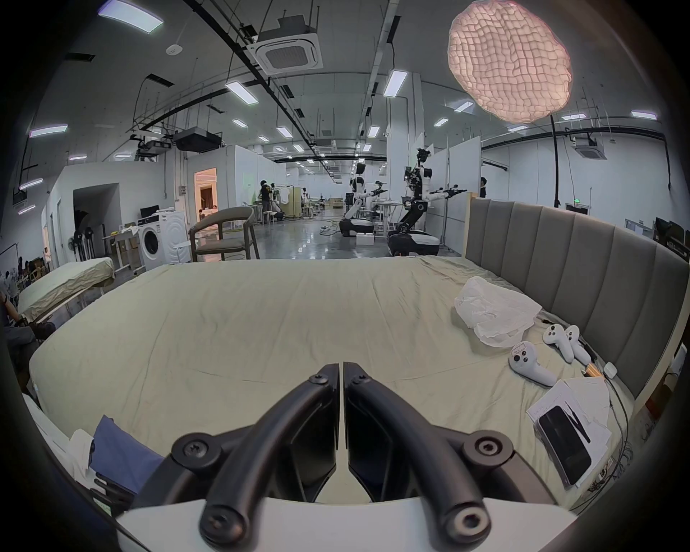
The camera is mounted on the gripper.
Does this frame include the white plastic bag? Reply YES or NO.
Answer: YES
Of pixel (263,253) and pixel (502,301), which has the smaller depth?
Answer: Pixel (502,301)
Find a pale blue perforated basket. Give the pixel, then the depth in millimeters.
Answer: No pale blue perforated basket visible
